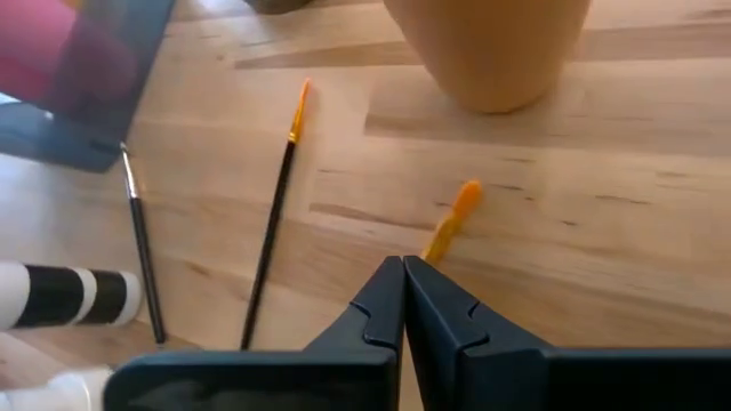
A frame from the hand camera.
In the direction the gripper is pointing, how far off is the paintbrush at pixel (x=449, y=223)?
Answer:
About 67mm.
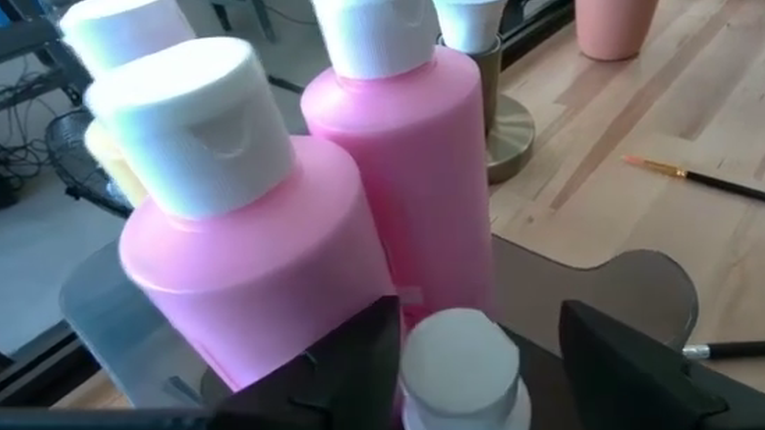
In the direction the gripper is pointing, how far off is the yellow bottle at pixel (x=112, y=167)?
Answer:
About 23mm.
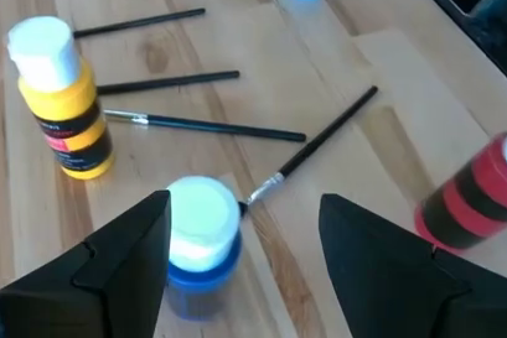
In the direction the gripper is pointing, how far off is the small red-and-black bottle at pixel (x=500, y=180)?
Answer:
About 58mm.
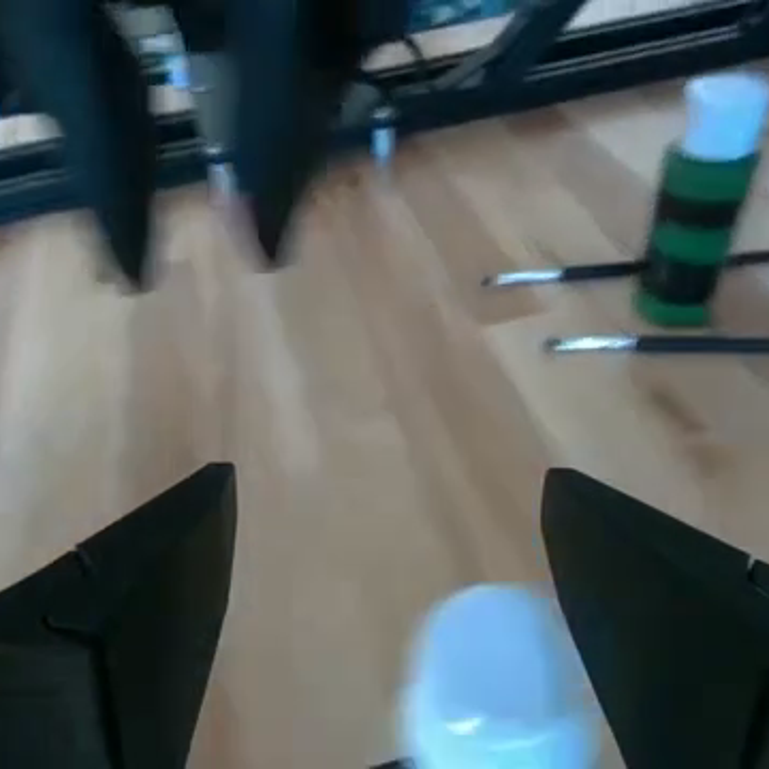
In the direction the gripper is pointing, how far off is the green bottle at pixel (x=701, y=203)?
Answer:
About 173mm.
